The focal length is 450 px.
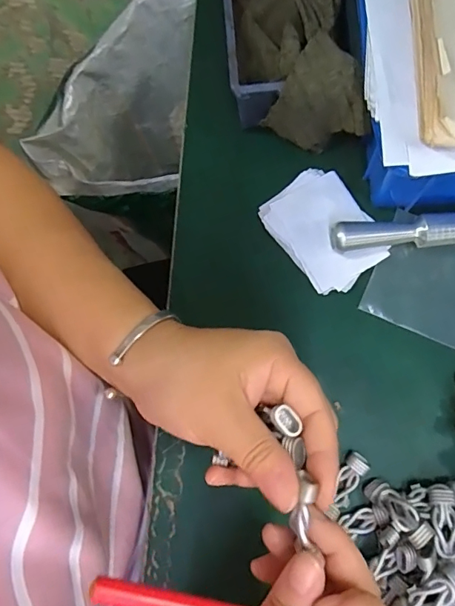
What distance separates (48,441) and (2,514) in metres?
0.035

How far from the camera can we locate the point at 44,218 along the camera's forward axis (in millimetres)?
264

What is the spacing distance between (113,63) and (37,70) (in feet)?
3.024

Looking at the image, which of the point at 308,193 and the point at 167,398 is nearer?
the point at 167,398

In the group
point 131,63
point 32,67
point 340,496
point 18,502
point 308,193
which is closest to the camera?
point 18,502

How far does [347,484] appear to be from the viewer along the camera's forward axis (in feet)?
0.952

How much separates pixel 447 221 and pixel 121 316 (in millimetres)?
223

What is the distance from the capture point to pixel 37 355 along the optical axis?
0.233m

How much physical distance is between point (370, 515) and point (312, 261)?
0.172 metres

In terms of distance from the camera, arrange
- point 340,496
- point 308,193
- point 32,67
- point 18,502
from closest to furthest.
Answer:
1. point 18,502
2. point 340,496
3. point 308,193
4. point 32,67

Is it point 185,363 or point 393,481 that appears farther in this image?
point 393,481

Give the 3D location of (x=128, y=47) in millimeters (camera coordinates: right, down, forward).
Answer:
(-120, -315, 560)

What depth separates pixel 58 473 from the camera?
0.234 m

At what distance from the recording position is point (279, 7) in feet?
0.976

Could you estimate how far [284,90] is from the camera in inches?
11.23

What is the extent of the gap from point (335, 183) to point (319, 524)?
222mm

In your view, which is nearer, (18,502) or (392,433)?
(18,502)

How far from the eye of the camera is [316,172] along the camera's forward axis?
325mm

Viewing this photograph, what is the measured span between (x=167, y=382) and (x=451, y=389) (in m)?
0.200

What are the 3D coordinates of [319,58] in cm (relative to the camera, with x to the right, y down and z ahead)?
(6.0, -15.9, 28.6)

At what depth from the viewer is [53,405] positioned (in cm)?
23.4

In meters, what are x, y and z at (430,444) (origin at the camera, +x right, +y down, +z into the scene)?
(0.138, 0.095, 0.295)

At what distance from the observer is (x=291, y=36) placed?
29.3 cm
